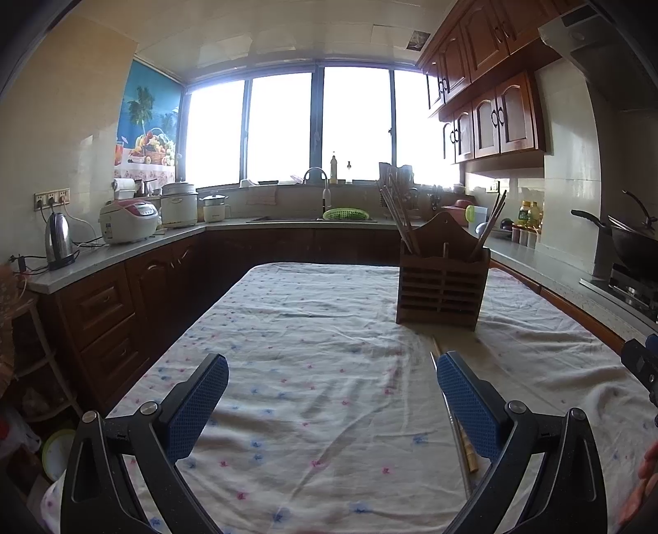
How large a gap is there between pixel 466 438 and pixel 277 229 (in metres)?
1.38

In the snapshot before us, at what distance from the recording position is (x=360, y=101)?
1766 millimetres

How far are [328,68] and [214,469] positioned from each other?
100.08 inches

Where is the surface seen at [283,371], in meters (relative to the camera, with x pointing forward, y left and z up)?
(0.285, 0.059, -0.108)

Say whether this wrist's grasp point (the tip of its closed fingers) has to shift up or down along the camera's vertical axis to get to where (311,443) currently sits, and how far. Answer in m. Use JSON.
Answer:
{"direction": "down", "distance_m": 0.105}

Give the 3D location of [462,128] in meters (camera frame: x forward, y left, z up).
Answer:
(1.342, -0.891, 1.049)

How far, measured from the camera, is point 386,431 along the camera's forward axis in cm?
20.0

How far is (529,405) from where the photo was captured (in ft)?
0.64

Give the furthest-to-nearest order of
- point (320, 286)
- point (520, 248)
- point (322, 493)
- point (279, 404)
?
point (520, 248)
point (320, 286)
point (279, 404)
point (322, 493)

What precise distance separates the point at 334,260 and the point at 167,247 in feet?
3.03

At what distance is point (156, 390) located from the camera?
0.22 meters

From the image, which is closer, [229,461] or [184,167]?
[229,461]

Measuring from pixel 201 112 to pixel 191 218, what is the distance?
1305mm

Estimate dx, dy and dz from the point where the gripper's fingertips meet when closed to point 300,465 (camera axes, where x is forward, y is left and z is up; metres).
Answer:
(0.033, 0.026, -0.114)

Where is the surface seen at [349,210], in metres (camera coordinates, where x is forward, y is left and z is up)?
(1.483, -0.097, 0.428)

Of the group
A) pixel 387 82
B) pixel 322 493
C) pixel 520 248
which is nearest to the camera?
pixel 322 493

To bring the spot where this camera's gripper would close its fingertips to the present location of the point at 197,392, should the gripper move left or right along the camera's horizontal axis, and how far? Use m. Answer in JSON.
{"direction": "left", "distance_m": 0.047}

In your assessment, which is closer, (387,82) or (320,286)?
(320,286)

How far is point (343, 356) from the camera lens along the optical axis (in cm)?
31.6

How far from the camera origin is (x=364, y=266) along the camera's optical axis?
70.2cm

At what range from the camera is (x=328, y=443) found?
0.615 ft

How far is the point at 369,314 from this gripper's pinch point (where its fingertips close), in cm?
31.0

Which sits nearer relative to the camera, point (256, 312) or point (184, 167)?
point (256, 312)

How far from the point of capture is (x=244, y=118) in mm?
1816

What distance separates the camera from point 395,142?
1.86 m

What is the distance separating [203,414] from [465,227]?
5.760 feet

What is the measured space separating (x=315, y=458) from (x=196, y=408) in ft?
0.48
